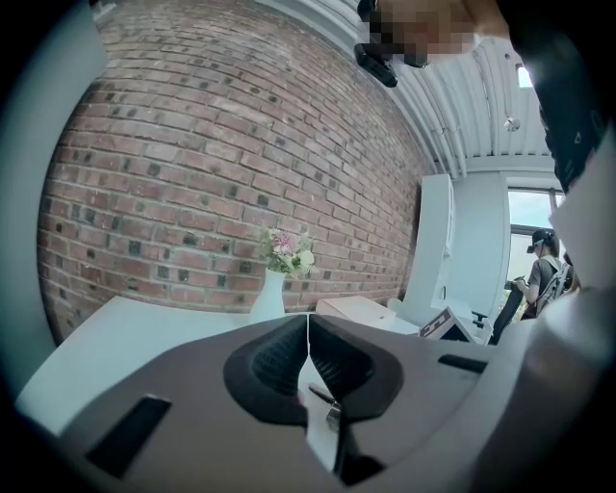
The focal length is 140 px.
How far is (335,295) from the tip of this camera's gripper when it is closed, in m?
0.68

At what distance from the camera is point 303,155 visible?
0.55 meters

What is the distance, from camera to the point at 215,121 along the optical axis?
357mm

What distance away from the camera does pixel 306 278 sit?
24.57 inches

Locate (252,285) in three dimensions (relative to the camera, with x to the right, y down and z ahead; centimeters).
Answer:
(-19.6, 15.2, 50.1)

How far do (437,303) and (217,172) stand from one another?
68.96 inches

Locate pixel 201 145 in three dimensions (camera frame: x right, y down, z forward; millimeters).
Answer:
(-334, -311, 353)

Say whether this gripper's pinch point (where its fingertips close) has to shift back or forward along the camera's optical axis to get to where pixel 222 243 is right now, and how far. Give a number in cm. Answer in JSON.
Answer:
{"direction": "forward", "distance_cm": 32.5}

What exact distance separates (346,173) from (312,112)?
0.34 meters

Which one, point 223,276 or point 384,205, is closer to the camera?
point 223,276

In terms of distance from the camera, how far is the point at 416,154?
4.009 ft

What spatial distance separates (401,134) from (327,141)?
1.04 m

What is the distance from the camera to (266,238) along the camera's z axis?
16.91 inches

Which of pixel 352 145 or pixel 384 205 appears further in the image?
pixel 384 205

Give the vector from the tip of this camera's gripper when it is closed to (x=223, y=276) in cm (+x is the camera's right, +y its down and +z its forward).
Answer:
(-28.6, 5.9, 33.5)

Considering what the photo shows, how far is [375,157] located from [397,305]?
1113 mm

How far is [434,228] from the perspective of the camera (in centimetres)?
104.1

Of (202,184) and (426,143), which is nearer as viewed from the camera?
(202,184)

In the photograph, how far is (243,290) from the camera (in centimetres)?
48.4

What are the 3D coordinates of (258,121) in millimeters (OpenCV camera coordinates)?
(-178, -450, 433)

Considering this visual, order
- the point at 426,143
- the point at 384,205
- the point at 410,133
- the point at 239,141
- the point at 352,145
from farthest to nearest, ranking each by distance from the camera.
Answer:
the point at 426,143, the point at 410,133, the point at 384,205, the point at 352,145, the point at 239,141

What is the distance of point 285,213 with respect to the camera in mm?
537

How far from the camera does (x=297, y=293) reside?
60.9cm

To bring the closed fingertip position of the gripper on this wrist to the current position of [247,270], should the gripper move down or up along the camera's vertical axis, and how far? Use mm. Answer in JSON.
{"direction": "down", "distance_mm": 40}

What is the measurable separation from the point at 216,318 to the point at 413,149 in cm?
203.1

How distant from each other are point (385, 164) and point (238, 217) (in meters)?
1.00

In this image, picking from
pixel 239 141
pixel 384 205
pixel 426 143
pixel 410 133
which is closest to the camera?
pixel 239 141
